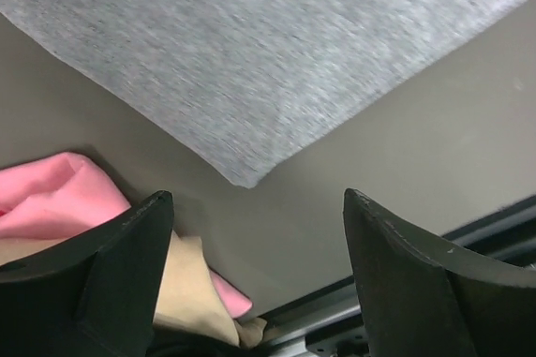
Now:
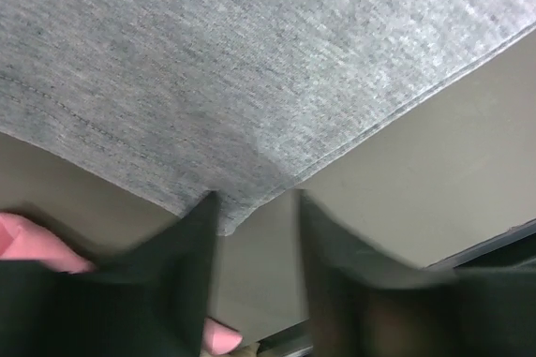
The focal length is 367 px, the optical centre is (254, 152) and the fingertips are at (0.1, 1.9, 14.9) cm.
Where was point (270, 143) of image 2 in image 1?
[291, 102]
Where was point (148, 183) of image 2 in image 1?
[190, 130]
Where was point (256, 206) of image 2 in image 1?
[277, 162]
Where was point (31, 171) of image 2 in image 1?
[99, 113]
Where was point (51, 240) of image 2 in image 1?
[104, 181]
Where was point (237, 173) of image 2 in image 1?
[262, 129]
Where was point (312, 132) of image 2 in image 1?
[326, 94]
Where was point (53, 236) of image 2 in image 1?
[107, 177]
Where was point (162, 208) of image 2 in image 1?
[198, 155]
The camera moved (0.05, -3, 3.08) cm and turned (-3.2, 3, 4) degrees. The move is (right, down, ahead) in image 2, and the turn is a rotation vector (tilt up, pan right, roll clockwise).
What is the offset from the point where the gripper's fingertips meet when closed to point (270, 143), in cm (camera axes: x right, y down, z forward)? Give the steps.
In image 1: (291, 102)
Lens distortion: small
Corrected for the turn = (291, 102) rotated by (3.2, -3, -4) degrees = (268, 79)
Parallax in y = 79 - 143 = -64 px
Pixels from centre = 79 - 152 = -73 px
Depth = (focal length * move down - pixels from centre * move ahead) / parallax = (367 * (-3) - (-73) * 3.08) / (-64) = (-1101 - (-224.84)) / (-64) = -876.16 / (-64) = 13.7 cm
Right of the camera = (x - centre x) * depth / focal length = (270 - 254) * 13.7 / 367 = 0.6 cm
Down from the camera = (y - centre y) * depth / focal length = (143 - 152) * 13.7 / 367 = -0.3 cm
From the fingertips = (right, down, depth) - fingertips = (0.6, -0.3, 13.7) - (0.1, 1.9, 14.9) = (0.5, -2.2, -1.2) cm
Is that point where the fingertips would close? no
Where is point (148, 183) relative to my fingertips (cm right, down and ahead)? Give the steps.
In image 1: (190, 130)
Lens distortion: small
Corrected for the turn = (190, 130) rotated by (3.2, -3, -4) degrees = (168, 114)
Parallax in y = 114 - 183 = -69 px
Pixels from centre = 114 - 152 = -38 px
Depth = (focal length * move down - pixels from centre * move ahead) / parallax = (367 * (-3) - (-38) * 3.08) / (-69) = (-1101 - (-117.04)) / (-69) = -983.96 / (-69) = 14.3 cm
Right of the camera = (x - centre x) * depth / focal length = (148 - 254) * 14.3 / 367 = -4.1 cm
Down from the camera = (y - centre y) * depth / focal length = (183 - 152) * 14.3 / 367 = 1.2 cm
From the fingertips = (right, down, depth) - fingertips = (-4.1, 1.2, 14.3) - (0.1, 1.9, 14.9) = (-4.2, -0.7, -0.6) cm
Is that point where the fingertips would close? maybe
